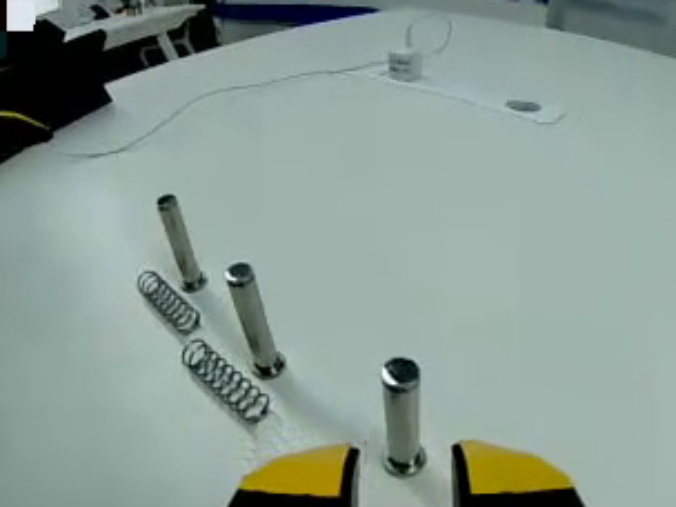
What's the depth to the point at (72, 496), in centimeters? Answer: Depth: 16.0 cm.
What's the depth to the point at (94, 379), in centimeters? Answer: Depth: 21.6 cm.
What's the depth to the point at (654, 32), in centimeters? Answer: Depth: 78.8 cm.
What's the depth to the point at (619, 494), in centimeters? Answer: Depth: 13.8 cm.
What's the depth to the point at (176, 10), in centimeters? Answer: Depth: 204.8 cm.
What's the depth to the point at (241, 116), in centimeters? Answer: Depth: 50.8 cm.
